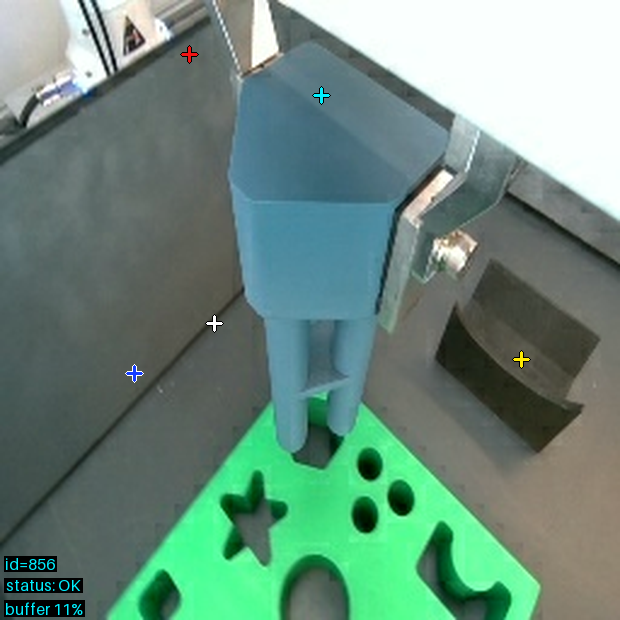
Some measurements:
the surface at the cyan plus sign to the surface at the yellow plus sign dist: 0.359 metres
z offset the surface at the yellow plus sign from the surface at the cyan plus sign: 0.259 metres
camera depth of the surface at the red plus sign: 0.417 metres
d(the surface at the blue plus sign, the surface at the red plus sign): 0.270 metres
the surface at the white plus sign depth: 0.451 metres
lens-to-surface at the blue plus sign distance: 0.405 metres
